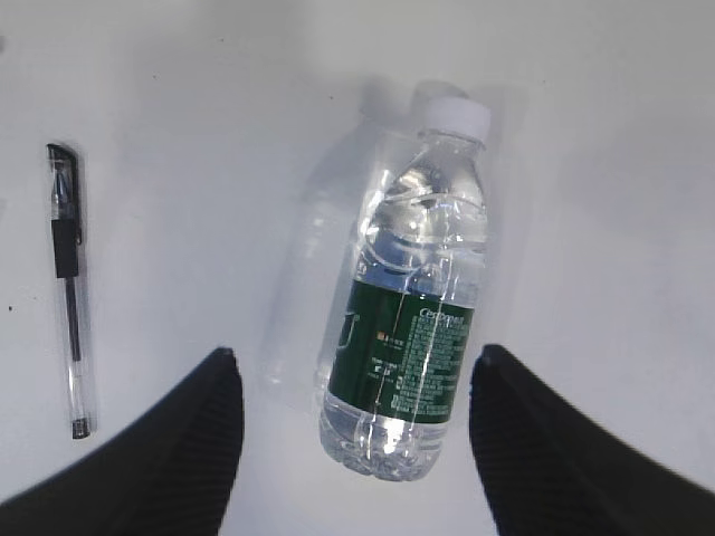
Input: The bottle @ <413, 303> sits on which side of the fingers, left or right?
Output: Right
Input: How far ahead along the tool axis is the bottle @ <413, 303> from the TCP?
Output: Approximately 105 millimeters
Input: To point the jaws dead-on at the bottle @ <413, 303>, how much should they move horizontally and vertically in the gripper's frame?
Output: Right 28 millimeters, then down 47 millimeters
